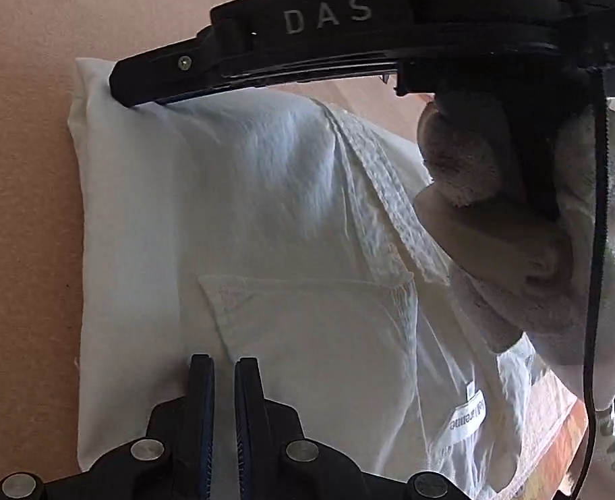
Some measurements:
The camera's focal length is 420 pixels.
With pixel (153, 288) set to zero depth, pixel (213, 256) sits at 20 mm.
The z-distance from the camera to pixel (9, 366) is 87 mm.
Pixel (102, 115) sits 129 mm from the camera.
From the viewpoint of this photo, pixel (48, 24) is 173 mm away.
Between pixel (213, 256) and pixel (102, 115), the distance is 65 mm.
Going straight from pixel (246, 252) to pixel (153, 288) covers 39 mm.
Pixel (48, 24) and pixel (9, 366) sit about 192 mm from each other.
